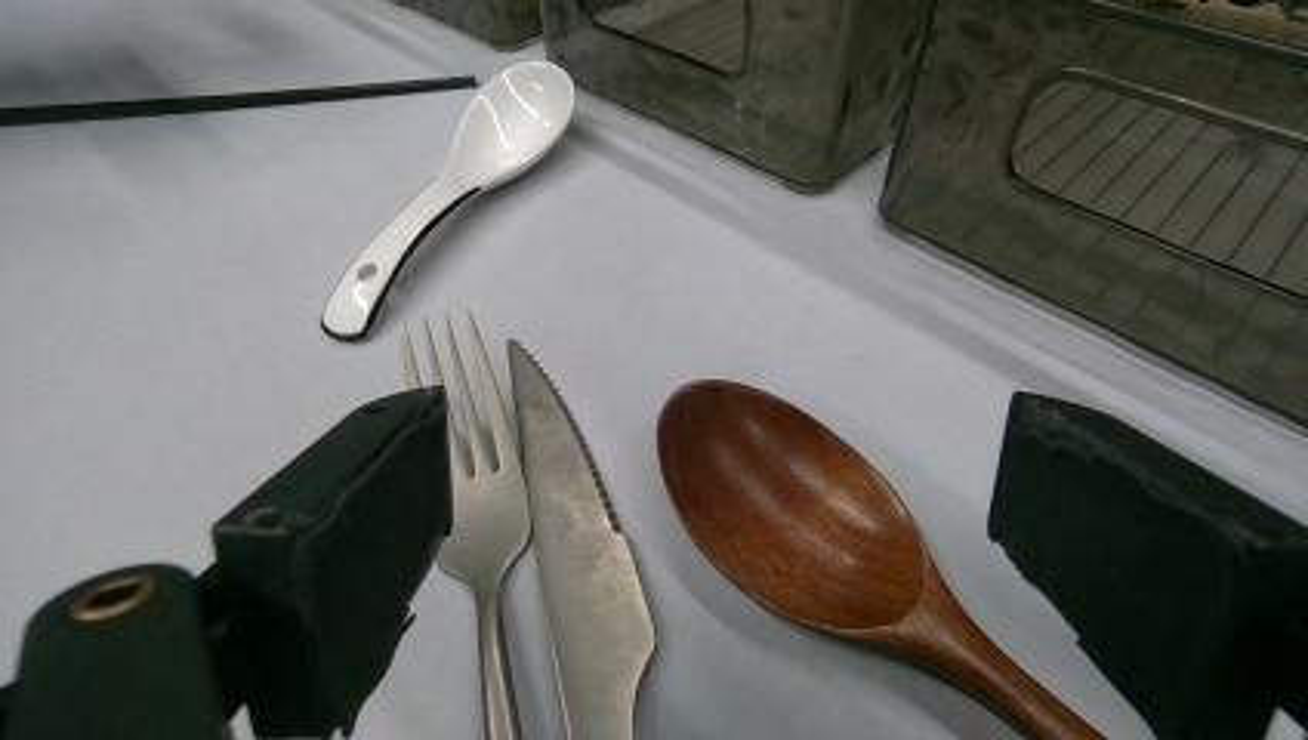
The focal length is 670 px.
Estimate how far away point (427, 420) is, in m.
0.082
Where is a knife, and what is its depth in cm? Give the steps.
Location: (596, 608)
Edge pixels: (534, 547), (619, 532)
Apparent size = sqrt((619 - 534)^2 + (547 - 532)^2) = 86 px
Real size: about 1.9 cm
Depth = focal length * real size / apparent size = 670 * 1.9 / 86 = 14.8 cm
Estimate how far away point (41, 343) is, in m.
0.201
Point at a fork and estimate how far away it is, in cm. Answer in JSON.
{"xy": [482, 547], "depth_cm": 14.7}
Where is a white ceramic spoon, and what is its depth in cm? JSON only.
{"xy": [519, 112], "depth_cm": 24.7}
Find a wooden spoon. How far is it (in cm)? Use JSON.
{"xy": [791, 513], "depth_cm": 14.0}
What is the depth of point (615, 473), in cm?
16.1
